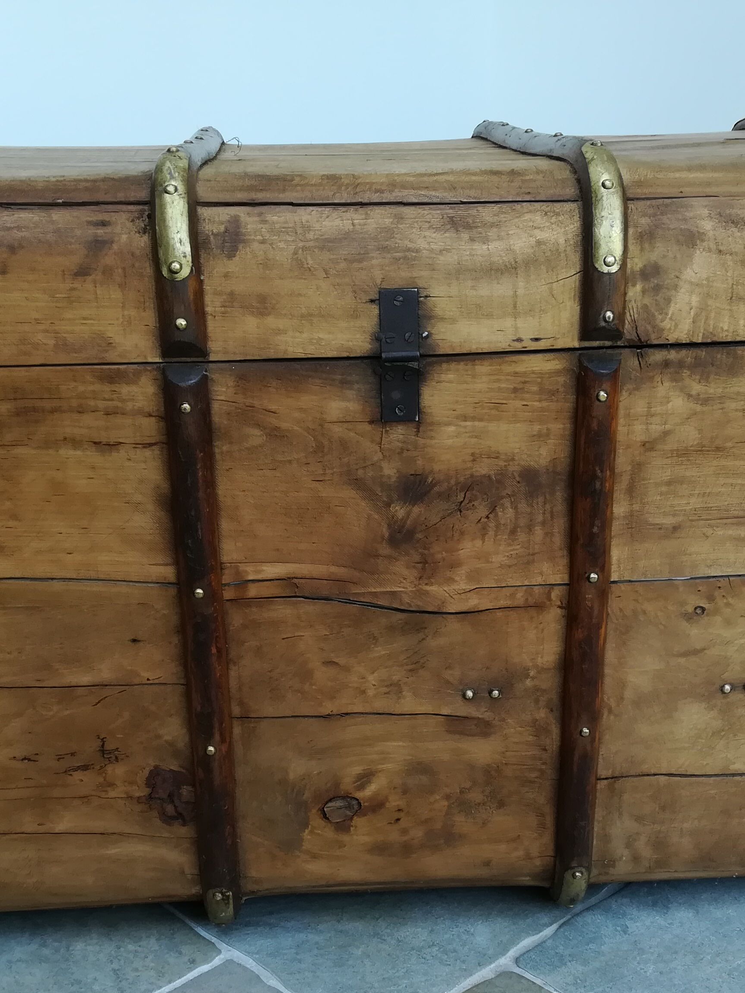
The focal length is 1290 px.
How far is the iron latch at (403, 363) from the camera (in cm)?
94.6
